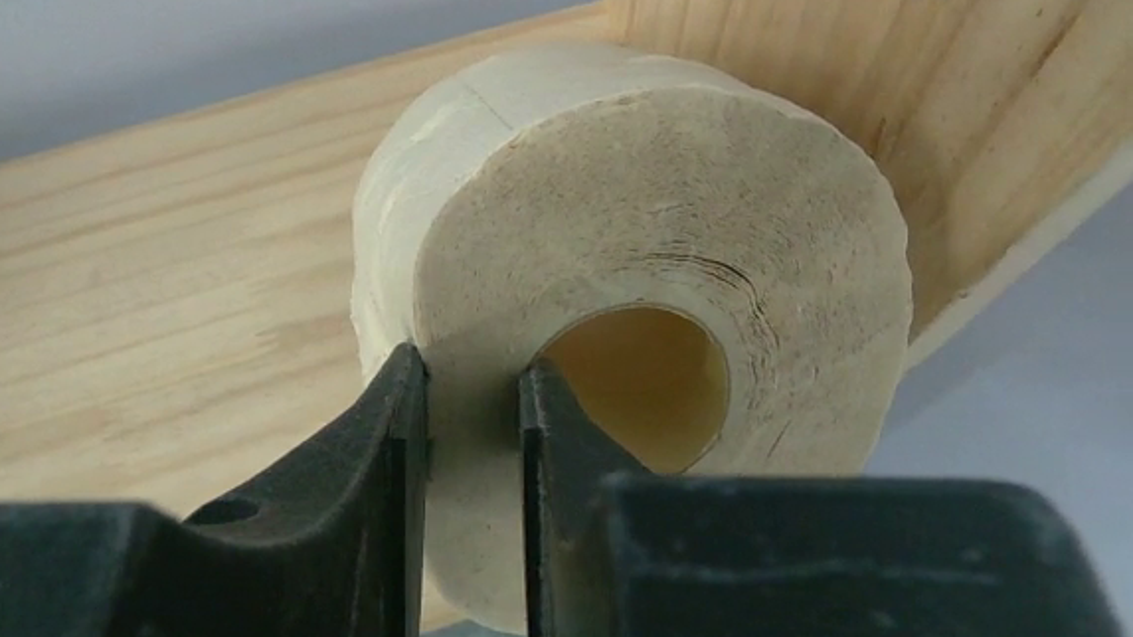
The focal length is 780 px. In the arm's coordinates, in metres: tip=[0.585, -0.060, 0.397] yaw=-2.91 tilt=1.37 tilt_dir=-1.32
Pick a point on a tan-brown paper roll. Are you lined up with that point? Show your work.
Tan-brown paper roll: pixel (629, 214)
Spot straight below the gripper: (499, 365)
Gap right in the picture ≈ 0.023 m
Gap up in the picture ≈ 0.012 m
Picture right, in the arm's axes = (cos(yaw), sin(yaw)) = (cos(-2.91), sin(-2.91)) = (-0.973, -0.230)
Picture up, in the arm's axes = (-sin(yaw), cos(yaw)) = (0.230, -0.973)
Move = gap right × picture right + gap up × picture up = 0.023 × (-0.973, -0.230) + 0.012 × (0.230, -0.973) = (-0.020, -0.017) m
Target = tip + move = (0.585, -0.060) + (-0.020, -0.017) = (0.565, -0.077) m
Length of the move = √((-0.020)² + (-0.017)²) = 0.026 m
Lined up (within 0.02 m)? 0.026 ≥ 0.02, so no
